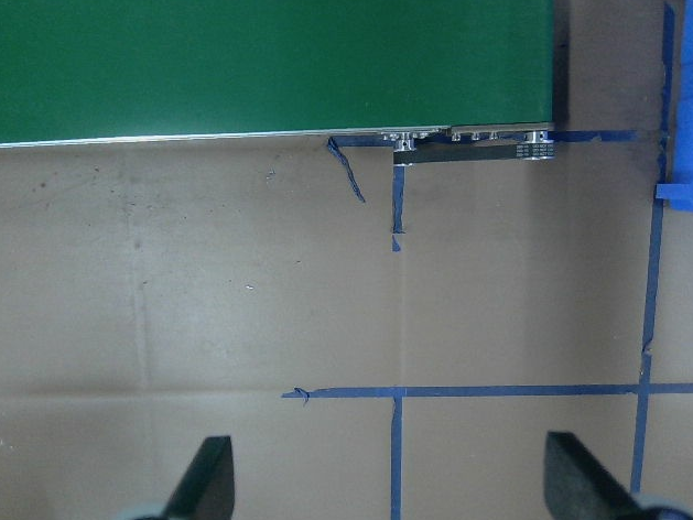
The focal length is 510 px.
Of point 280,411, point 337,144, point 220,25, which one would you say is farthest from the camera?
point 280,411

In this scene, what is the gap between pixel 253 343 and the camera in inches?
19.46

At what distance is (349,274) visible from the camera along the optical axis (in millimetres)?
483

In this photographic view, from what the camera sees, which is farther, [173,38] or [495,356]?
[495,356]

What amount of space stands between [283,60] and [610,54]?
11.36 inches

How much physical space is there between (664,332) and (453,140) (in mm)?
285

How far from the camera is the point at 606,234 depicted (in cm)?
47.3

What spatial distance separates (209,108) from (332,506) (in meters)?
0.396

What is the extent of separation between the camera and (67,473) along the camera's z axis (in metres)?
0.517

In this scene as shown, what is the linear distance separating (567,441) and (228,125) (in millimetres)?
334

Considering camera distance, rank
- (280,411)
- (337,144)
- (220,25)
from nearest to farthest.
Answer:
(220,25), (337,144), (280,411)

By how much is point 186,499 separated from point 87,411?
463 millimetres

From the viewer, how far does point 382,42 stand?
38.7 centimetres

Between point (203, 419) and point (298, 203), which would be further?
point (203, 419)

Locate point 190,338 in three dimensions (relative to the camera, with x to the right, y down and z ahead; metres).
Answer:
(-0.151, 0.076, 0.495)

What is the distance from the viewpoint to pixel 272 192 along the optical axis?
1.552ft

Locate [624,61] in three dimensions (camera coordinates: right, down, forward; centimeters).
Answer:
(24.5, -17.6, 45.0)

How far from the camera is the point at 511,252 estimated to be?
0.477 meters

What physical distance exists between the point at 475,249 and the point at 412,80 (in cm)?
16.9

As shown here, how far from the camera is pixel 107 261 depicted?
1.592 feet

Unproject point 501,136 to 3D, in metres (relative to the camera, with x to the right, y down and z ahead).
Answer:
(0.121, -0.096, 0.398)

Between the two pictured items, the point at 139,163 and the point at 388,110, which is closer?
the point at 388,110

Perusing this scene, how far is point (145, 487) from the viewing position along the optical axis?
0.518m
